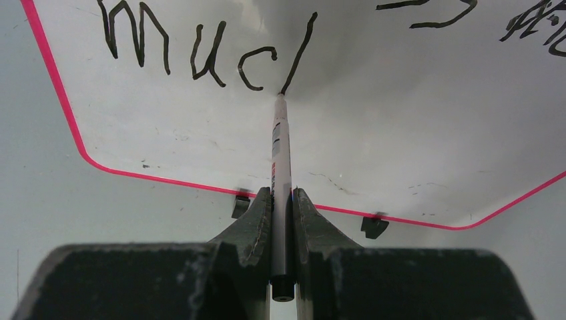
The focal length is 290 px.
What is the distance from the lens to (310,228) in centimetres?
9.1

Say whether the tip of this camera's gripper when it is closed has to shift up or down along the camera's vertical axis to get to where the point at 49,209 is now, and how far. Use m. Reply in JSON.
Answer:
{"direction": "down", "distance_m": 0.029}

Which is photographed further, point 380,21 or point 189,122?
point 189,122

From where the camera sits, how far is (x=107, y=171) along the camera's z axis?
25.9cm

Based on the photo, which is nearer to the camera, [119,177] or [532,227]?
[119,177]

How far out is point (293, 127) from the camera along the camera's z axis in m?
0.22

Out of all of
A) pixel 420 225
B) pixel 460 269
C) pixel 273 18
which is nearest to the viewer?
pixel 460 269

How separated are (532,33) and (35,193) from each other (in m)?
0.40

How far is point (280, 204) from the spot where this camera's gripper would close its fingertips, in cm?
2.8

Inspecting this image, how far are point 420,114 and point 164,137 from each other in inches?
7.64

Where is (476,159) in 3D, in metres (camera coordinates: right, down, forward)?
(0.162, -0.001, 0.242)

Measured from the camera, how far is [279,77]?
0.18m

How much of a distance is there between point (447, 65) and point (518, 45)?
1.49 inches

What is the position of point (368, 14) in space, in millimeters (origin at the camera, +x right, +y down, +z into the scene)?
(44, -79, 153)

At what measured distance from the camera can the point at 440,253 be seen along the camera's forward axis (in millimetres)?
34

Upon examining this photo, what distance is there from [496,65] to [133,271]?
216 mm

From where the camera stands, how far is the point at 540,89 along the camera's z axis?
187 millimetres

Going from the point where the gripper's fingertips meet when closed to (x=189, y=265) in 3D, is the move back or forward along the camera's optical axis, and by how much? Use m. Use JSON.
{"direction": "back", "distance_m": 0.116}

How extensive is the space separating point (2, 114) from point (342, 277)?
0.35m

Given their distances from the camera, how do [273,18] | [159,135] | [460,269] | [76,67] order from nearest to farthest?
[460,269] < [273,18] < [76,67] < [159,135]

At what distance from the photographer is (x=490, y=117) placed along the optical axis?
0.21 m

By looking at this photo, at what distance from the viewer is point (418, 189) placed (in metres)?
0.28

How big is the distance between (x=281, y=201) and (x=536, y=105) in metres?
0.20

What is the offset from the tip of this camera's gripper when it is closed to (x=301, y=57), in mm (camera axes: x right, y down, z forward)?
(10, -80, 23)

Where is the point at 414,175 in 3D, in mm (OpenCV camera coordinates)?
(116, 13, 259)

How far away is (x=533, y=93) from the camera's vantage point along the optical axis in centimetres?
19.0

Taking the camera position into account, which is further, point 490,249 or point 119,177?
point 490,249
